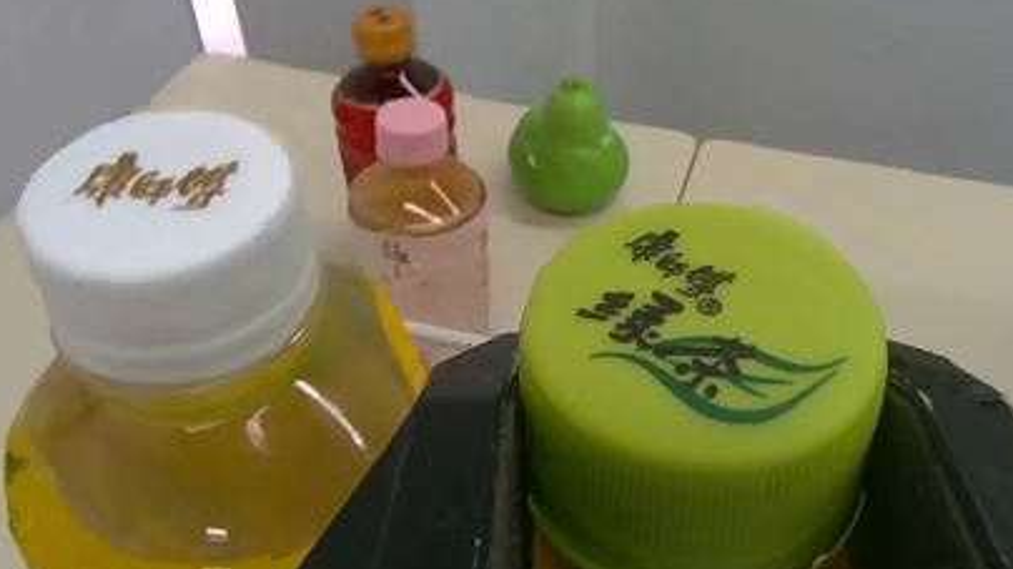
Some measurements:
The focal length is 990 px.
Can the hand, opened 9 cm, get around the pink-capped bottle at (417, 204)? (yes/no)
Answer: Yes
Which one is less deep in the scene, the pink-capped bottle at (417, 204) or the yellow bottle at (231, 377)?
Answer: The yellow bottle
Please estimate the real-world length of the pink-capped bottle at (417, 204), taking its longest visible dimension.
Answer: Roughly 10.4 cm
